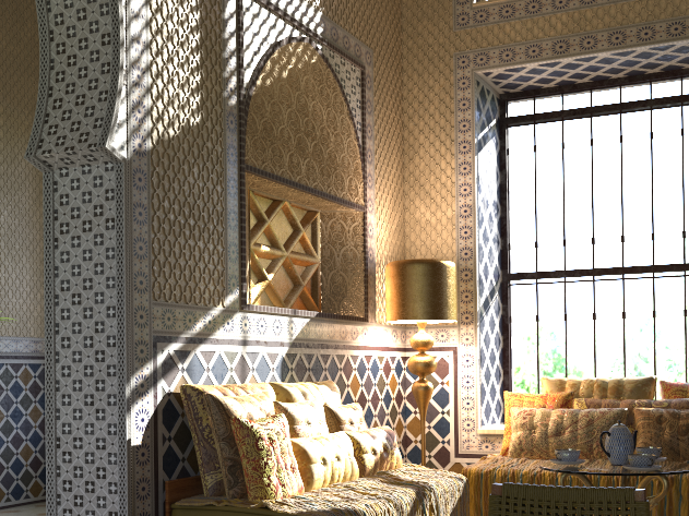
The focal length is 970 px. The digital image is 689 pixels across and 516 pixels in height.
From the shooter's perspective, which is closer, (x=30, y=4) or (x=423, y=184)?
(x=423, y=184)

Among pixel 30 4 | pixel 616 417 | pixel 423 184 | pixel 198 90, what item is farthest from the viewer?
pixel 30 4

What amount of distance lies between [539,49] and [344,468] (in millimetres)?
5385

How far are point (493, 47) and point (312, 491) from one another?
19.2ft

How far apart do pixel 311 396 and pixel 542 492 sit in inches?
183

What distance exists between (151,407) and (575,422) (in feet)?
14.7

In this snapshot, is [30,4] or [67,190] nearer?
[67,190]

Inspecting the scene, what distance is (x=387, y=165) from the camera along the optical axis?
35.3 ft

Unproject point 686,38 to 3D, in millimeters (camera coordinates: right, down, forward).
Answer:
(3436, -2189, 9982)

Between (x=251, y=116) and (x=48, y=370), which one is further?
(x=251, y=116)

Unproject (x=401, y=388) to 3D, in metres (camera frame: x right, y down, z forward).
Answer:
(0.64, 1.47, 10.76)

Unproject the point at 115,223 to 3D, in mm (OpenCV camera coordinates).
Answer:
(-1535, -228, 6561)

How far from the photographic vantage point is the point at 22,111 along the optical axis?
12.9 metres

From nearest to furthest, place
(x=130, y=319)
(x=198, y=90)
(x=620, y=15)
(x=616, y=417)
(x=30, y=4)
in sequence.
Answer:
(x=130, y=319) → (x=198, y=90) → (x=616, y=417) → (x=620, y=15) → (x=30, y=4)

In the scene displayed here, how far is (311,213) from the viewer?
966 cm

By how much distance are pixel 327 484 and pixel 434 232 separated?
4.33 m

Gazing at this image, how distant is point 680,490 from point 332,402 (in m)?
3.15

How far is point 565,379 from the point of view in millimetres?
9989

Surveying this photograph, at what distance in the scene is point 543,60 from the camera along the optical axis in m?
10.6

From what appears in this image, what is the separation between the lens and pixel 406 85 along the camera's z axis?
1127cm

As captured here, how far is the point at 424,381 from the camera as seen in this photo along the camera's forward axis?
9.93 m

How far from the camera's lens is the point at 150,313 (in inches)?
266

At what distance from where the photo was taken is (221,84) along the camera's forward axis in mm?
7809
